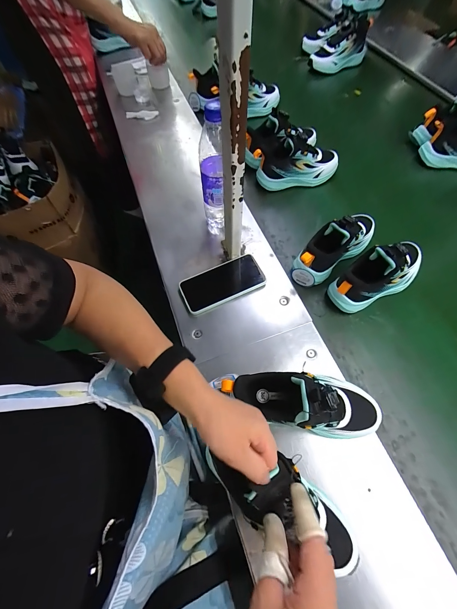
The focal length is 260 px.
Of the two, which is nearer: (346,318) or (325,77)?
(346,318)

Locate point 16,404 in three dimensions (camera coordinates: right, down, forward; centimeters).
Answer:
(-11.9, 5.6, 14.4)

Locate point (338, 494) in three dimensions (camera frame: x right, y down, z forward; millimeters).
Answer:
(153, 263, 355)

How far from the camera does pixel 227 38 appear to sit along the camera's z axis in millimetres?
232

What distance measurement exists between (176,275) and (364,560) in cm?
50.6

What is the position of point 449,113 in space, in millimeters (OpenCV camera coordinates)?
(563, -489, 653)

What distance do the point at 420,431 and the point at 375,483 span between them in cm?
11.9

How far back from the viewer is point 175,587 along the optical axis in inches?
12.91

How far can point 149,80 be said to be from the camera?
32.72 inches

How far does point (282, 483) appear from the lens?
0.27 meters

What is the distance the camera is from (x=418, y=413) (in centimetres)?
41.8

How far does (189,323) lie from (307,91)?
926 mm

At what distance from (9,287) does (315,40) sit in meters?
1.22

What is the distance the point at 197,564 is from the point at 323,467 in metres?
0.22

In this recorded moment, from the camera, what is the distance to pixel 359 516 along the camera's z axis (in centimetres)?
34.1

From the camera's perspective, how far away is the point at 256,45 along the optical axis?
2.169 feet

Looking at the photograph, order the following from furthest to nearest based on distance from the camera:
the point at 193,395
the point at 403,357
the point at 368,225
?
the point at 368,225 → the point at 403,357 → the point at 193,395

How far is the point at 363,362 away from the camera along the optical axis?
45.8 cm

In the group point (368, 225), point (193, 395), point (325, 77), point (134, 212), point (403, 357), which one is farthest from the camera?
point (134, 212)

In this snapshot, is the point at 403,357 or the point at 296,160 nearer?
the point at 403,357

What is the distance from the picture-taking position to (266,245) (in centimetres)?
54.9

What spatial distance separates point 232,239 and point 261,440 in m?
0.34

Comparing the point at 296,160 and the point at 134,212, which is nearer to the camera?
the point at 296,160
